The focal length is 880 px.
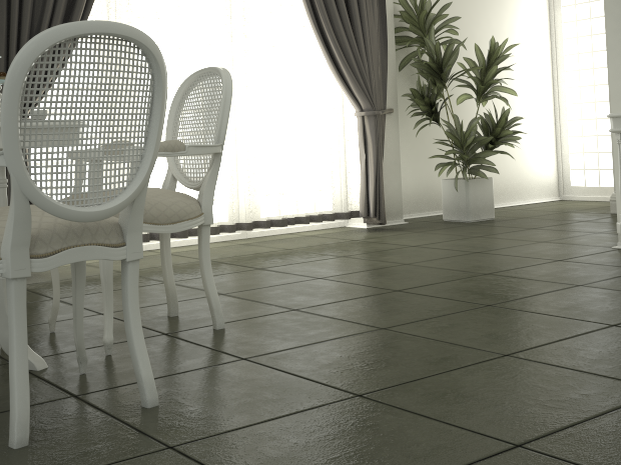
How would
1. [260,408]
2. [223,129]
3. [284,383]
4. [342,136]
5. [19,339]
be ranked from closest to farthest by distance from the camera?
[19,339], [260,408], [284,383], [223,129], [342,136]

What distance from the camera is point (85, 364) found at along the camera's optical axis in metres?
2.99

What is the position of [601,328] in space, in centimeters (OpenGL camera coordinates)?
(105, -35, -324)

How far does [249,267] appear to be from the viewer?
5.30 m

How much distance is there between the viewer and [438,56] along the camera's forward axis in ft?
23.1

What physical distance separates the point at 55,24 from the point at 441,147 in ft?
13.0

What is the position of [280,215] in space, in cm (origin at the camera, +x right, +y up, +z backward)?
(-23, 14, -709)

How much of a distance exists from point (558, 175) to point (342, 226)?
2926 mm

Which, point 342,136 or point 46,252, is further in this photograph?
point 342,136

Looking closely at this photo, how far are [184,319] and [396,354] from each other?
114 centimetres

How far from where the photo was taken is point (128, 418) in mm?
2492

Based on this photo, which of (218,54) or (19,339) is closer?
(19,339)

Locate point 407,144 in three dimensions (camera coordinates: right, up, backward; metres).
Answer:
(0.87, 0.79, -7.90)

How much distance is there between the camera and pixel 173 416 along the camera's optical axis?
8.16 ft

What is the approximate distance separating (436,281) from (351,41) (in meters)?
2.85

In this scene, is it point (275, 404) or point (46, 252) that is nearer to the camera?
point (46, 252)

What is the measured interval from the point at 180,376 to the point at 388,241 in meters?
3.51

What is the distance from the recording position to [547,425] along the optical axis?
2235mm

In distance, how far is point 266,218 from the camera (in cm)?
659

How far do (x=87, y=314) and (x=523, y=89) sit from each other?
19.5 feet

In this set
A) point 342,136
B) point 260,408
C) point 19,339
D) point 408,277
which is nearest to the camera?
point 19,339

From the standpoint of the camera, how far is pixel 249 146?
6462 mm

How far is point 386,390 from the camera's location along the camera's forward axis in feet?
8.58
